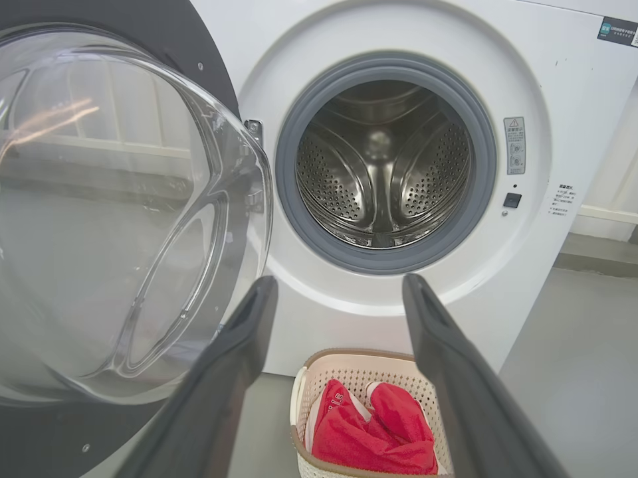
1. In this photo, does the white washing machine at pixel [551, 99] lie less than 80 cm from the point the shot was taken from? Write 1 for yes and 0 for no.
1
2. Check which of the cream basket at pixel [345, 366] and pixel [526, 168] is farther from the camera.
The cream basket at pixel [345, 366].
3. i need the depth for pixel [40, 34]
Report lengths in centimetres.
18.3 cm.
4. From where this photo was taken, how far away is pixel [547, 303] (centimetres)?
101.4 cm.
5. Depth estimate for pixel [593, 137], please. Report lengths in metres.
0.390 m.
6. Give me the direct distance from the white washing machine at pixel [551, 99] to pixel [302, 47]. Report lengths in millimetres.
321 mm.
